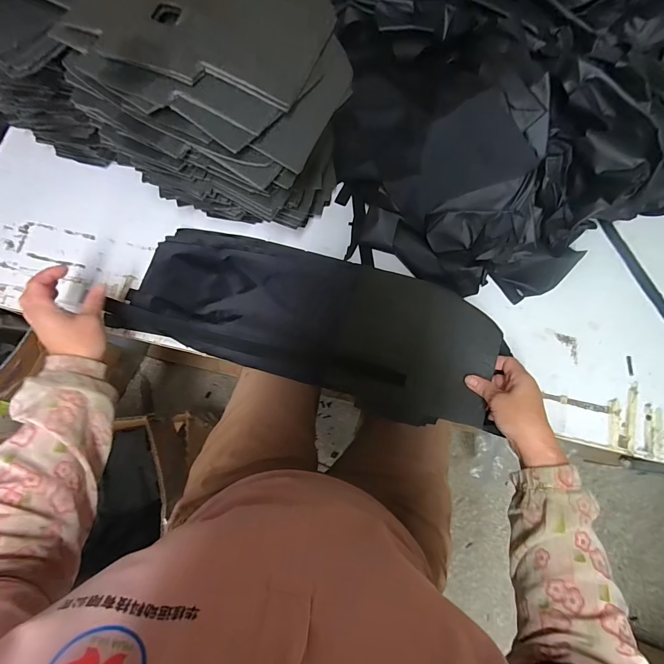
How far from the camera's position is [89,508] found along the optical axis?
38.4 cm

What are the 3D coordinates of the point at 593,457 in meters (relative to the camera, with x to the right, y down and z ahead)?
(0.777, 0.373, 1.057)

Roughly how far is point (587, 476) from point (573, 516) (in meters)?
1.13

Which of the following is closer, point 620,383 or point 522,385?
point 522,385

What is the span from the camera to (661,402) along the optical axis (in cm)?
50.6

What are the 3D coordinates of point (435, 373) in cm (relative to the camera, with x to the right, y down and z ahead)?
(14.0, 5.6, 48.3)

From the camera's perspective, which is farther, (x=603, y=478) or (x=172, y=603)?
(x=603, y=478)

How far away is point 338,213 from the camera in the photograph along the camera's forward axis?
0.59 meters

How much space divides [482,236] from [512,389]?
0.22 metres

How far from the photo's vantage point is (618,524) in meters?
1.18

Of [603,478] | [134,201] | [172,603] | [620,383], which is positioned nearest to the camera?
[172,603]

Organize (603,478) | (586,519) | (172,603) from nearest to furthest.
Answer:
(172,603)
(586,519)
(603,478)

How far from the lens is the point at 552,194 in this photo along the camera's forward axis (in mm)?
487

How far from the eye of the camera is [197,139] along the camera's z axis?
0.32 m

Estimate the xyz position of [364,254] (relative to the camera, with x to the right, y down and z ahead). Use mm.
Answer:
(52, -123, 566)

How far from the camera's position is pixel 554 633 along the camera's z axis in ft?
1.03

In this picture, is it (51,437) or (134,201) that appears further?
(134,201)

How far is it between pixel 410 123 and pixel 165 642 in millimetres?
572

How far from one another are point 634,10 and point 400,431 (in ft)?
2.40

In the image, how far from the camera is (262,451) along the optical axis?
0.53 metres

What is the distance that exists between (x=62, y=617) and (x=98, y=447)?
23.3 centimetres

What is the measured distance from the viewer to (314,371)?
1.644 feet

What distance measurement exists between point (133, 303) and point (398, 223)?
421mm
